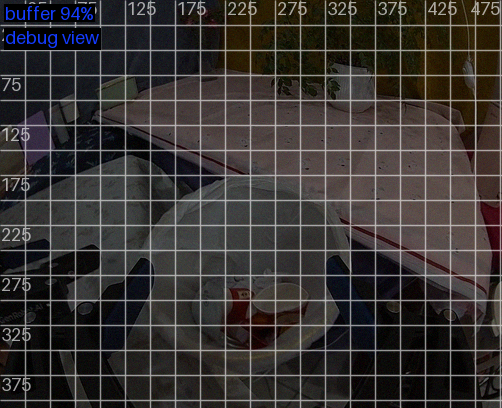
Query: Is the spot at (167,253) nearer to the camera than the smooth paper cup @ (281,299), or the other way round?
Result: The spot at (167,253).
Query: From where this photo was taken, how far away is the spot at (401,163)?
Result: 35.5 centimetres.
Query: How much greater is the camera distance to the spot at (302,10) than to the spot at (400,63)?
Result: 16.4 centimetres.
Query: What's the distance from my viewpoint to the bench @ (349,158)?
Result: 36.8 centimetres.
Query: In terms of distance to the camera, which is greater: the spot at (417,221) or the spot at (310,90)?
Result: The spot at (310,90).
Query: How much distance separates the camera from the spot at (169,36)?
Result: 87.9 centimetres.
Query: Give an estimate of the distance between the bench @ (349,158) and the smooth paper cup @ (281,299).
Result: 26.1 centimetres.
